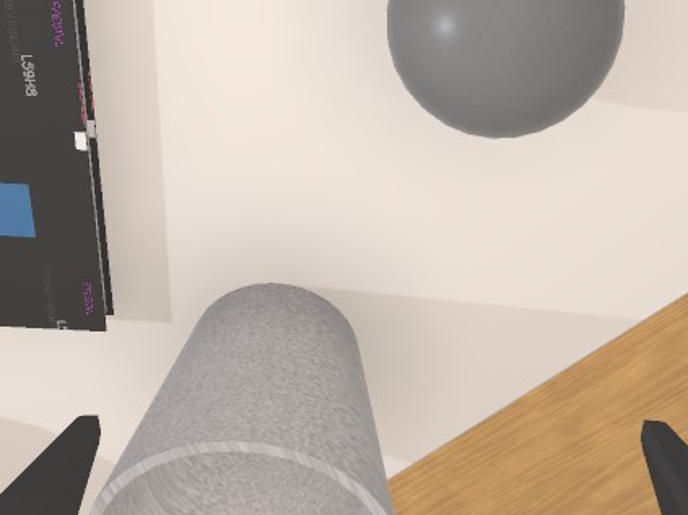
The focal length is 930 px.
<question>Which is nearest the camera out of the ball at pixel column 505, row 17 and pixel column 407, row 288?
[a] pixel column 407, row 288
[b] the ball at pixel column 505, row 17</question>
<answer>[b]</answer>
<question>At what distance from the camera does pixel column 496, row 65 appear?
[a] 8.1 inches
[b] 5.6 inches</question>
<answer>[a]</answer>
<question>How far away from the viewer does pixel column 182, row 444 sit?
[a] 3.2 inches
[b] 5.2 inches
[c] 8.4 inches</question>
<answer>[c]</answer>
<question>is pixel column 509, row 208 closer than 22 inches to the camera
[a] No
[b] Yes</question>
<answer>[b]</answer>
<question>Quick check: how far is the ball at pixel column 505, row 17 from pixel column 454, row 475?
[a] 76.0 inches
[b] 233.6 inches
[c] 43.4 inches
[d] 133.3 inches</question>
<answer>[c]</answer>
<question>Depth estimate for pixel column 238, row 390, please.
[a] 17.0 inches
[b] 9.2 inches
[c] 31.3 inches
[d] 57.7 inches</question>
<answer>[b]</answer>
